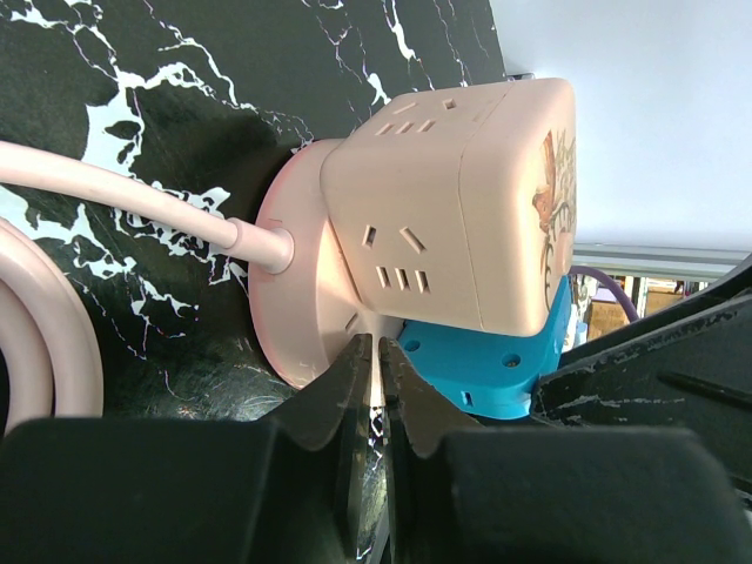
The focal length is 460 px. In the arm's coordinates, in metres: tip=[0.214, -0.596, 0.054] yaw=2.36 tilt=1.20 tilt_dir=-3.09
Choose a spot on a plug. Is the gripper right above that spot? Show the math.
Plug: pixel (450, 190)
Going straight down, the gripper lands at: (288, 333)
Error right in the image ≈ -0.027 m, ignoring height (the point only appears right of the landing spot because of the viewpoint)
Error up in the image ≈ 0.046 m
Image right, in the arm's axes = (cos(yaw), sin(yaw)) = (cos(2.36), sin(2.36)) = (-0.710, 0.704)
Image up, in the arm's axes = (-sin(yaw), cos(yaw)) = (-0.704, -0.710)
Move = error right × image right + error up × image up = -0.027 × (-0.710, 0.704) + 0.046 × (-0.704, -0.710) = (-0.013, -0.052) m
New position = tip + move = (0.214, -0.596) + (-0.013, -0.052) = (0.201, -0.648) m
Distance to move = √((-0.013)² + (-0.052)²) = 0.054 m
Lined up (within 0.02 m)? 0.054 ≥ 0.02, so no
